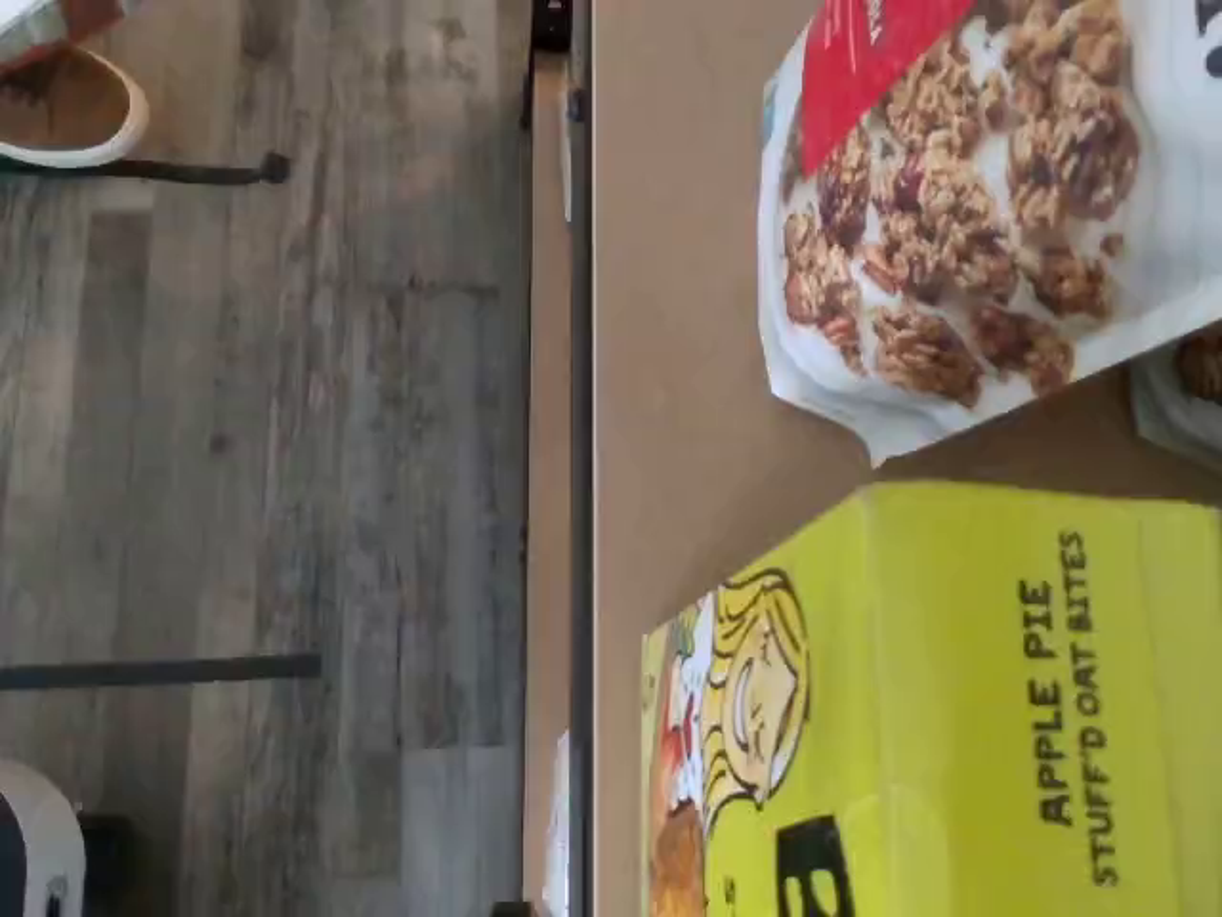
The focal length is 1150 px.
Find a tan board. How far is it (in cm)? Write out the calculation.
Position in the image: (688, 383)
Edges: (597, 458), (1176, 457)
Apparent size = √((1176 − 597)² + (458 − 457)²) = 579 px
Physical size ≈ 15.8 cm
Distance from the camera = focal length × physical size ÷ apparent size = 1150 × 15.8 ÷ 579 = 31.4 cm
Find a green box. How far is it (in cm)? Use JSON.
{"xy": [955, 707], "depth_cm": 13.6}
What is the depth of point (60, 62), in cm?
102.3
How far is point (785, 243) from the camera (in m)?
0.287
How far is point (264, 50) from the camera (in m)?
1.130
